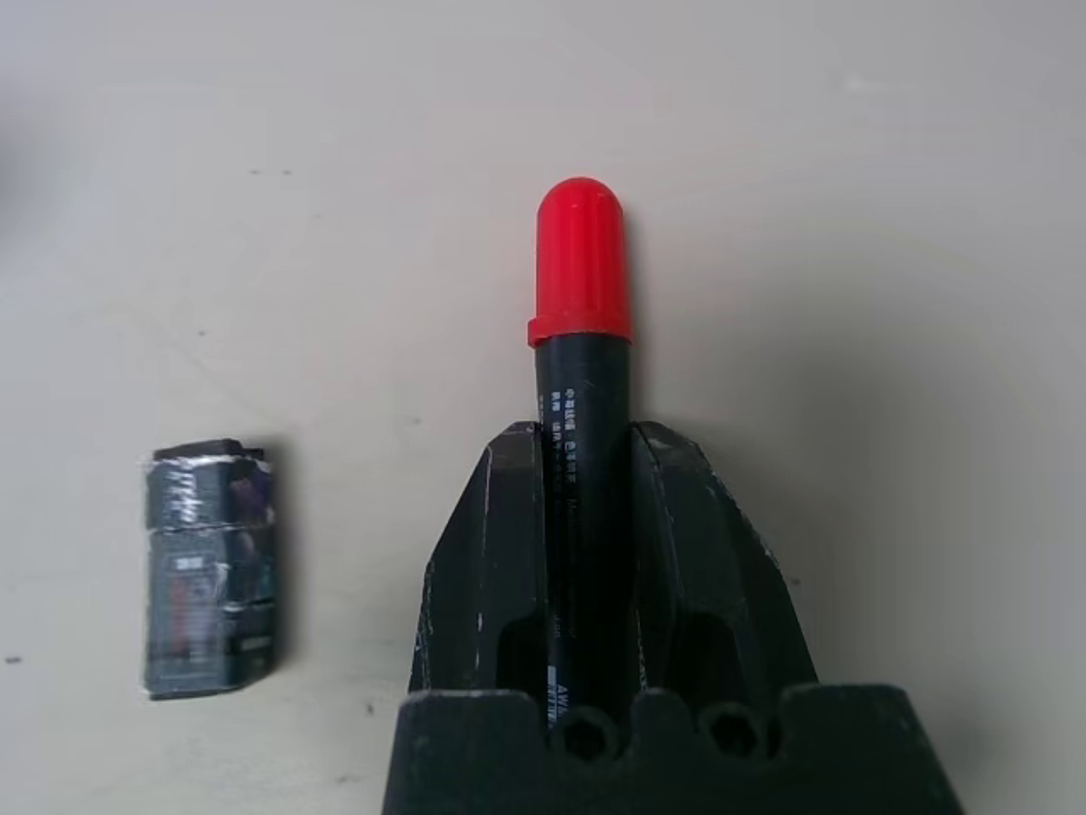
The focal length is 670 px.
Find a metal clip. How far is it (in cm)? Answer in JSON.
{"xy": [209, 569], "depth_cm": 11.3}
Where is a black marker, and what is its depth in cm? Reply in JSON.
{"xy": [576, 423], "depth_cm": 11.5}
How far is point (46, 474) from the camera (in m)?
0.130
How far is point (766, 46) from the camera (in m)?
0.147
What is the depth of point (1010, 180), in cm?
13.8
